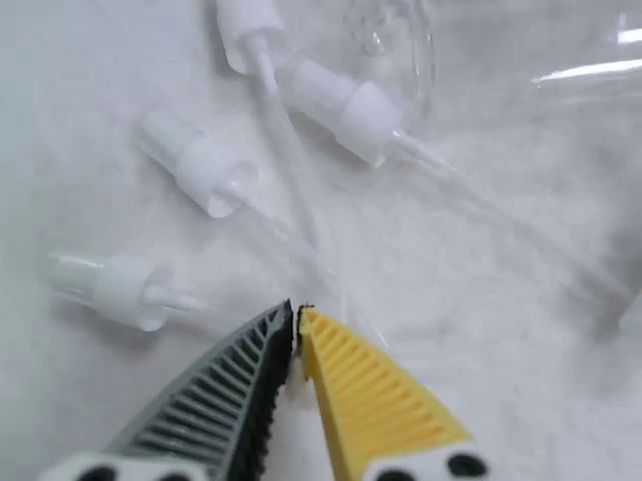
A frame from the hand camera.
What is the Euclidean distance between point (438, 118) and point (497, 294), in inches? 2.4 inches
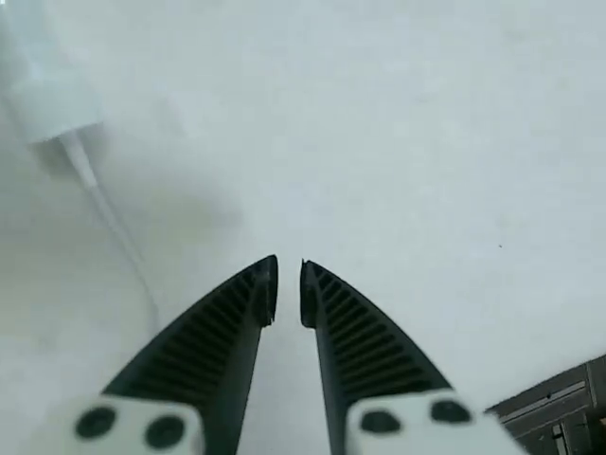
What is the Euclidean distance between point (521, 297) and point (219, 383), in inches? 6.2 inches
